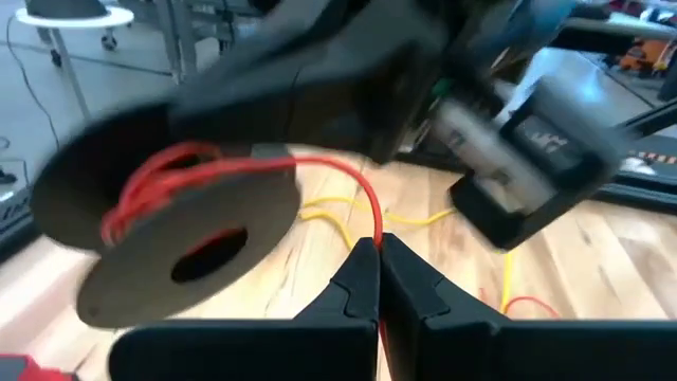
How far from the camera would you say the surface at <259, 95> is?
9.9 centimeters

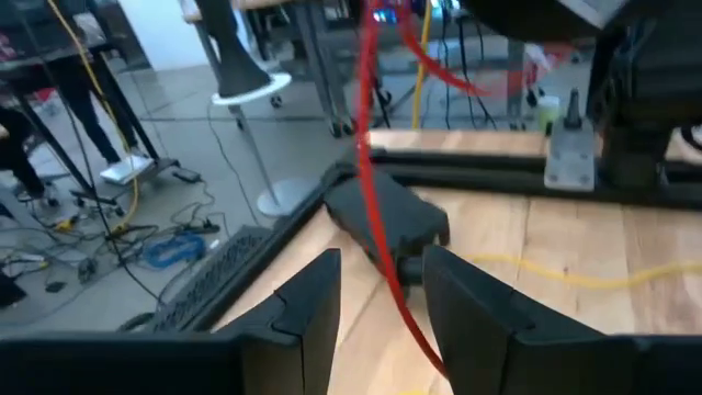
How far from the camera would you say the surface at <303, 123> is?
296.7 centimeters

